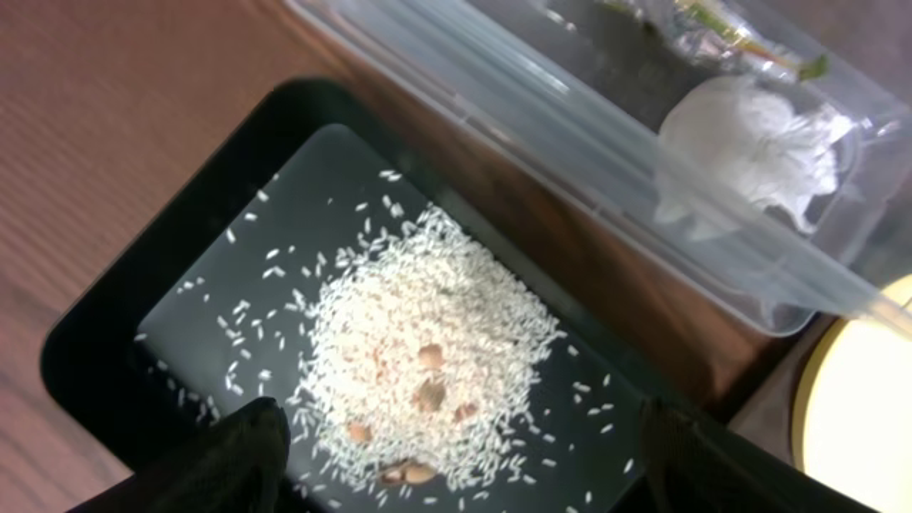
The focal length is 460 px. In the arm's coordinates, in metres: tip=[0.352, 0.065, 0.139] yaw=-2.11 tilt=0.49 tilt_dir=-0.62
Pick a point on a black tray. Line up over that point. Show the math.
Black tray: at (116, 396)
Spot straight below the gripper: (445, 334)
Error right in the picture ~ -0.161 m
Error up in the picture ~ -0.031 m
Picture right, in the arm's axes = (cos(yaw), sin(yaw)) = (cos(-2.11), sin(-2.11)) = (-0.513, -0.858)
Picture up, in the arm's axes = (-sin(yaw), cos(yaw)) = (0.858, -0.513)
Move = error right * picture right + error up * picture up = -0.161 * (-0.513, -0.858) + (-0.031) * (0.858, -0.513) = (0.056, 0.154) m
Target = tip + move = (0.352, 0.065) + (0.056, 0.154) = (0.408, 0.219) m
Length of the move = sqrt(0.056**2 + 0.154**2) = 0.164 m
Lined up already (within 0.02 m)? 0.164 >= 0.02, so no
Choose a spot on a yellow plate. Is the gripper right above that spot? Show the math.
Yellow plate: at (852, 401)
Spot straight below the gripper: (445, 334)
Error right in the picture ~ 0.212 m
Error up in the picture ~ -0.034 m
Picture right, in the arm's axes = (cos(yaw), sin(yaw)) = (cos(-2.11), sin(-2.11)) = (-0.513, -0.858)
Picture up, in the arm's axes = (-sin(yaw), cos(yaw)) = (0.858, -0.513)
Move = error right * picture right + error up * picture up = 0.212 * (-0.513, -0.858) + (-0.034) * (0.858, -0.513) = (-0.138, -0.164) m
Target = tip + move = (0.352, 0.065) + (-0.138, -0.164) = (0.214, -0.099) m
Length of the move = sqrt((-0.138)**2 + (-0.164)**2) = 0.214 m
Lined up (within 0.02 m)? 0.214 >= 0.02, so no
